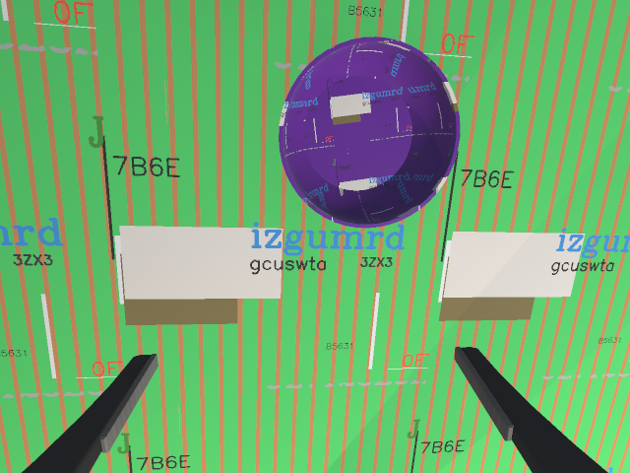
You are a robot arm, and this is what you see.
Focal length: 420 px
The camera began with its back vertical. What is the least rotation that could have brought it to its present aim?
72°

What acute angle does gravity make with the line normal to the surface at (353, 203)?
55°

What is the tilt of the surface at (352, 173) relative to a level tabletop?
0°

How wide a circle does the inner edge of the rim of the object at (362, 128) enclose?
0.10 meters

